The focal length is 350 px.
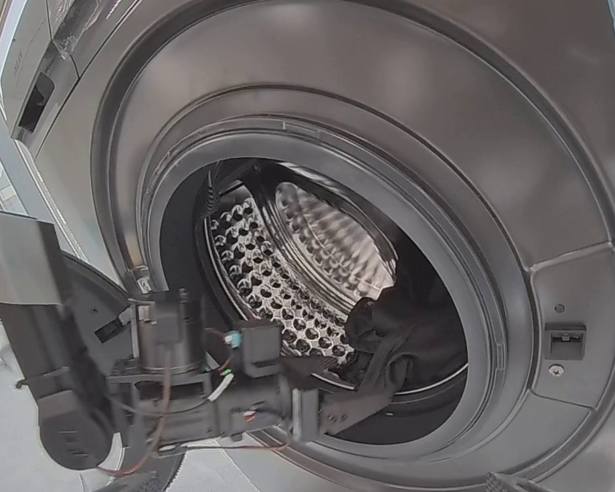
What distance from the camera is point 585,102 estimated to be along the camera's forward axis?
0.104 metres

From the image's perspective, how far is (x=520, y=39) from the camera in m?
0.107

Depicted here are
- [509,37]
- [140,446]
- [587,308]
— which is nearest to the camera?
[509,37]

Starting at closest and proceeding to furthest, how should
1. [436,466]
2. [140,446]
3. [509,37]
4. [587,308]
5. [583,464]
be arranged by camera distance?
[509,37] → [587,308] → [583,464] → [140,446] → [436,466]

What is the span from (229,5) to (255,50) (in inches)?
1.06

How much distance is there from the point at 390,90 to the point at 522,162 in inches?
2.49

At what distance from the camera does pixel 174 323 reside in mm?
233

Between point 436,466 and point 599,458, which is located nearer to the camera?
point 599,458

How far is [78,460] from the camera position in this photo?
195mm

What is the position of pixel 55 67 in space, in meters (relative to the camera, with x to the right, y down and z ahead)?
(-0.207, -0.155, 0.242)

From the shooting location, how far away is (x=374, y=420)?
32.3 cm

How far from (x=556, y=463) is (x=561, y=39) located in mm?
254

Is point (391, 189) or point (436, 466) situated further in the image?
point (436, 466)

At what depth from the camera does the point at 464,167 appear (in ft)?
0.481

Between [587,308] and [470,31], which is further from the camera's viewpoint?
[587,308]

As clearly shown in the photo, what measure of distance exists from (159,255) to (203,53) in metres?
0.188

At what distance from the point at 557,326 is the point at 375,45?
16.0 centimetres

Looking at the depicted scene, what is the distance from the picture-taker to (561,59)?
0.335 feet

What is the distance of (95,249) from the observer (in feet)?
1.240

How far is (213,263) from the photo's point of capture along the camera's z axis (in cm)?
39.2

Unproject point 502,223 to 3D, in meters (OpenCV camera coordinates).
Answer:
(0.089, -0.013, 0.148)

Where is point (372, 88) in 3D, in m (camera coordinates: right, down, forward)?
(0.028, -0.071, 0.150)

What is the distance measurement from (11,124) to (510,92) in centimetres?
48.1
